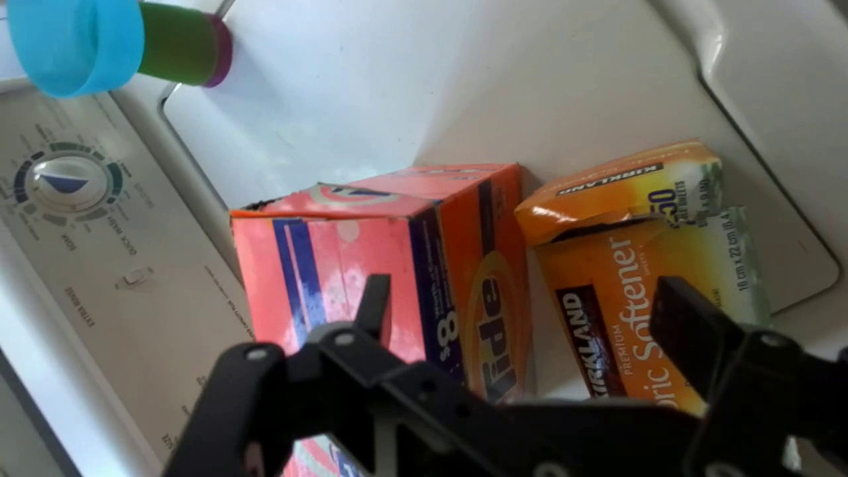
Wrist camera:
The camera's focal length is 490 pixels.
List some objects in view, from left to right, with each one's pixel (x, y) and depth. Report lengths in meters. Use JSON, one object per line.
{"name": "blue plastic cup", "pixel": [67, 48], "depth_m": 0.425}
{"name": "white washing machine", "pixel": [120, 289], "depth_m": 0.487}
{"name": "green plastic cup", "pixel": [181, 45], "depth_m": 0.460}
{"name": "orange Tide detergent box", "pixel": [450, 242], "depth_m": 0.254}
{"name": "orange Tide detergent box", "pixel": [602, 237], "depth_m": 0.265}

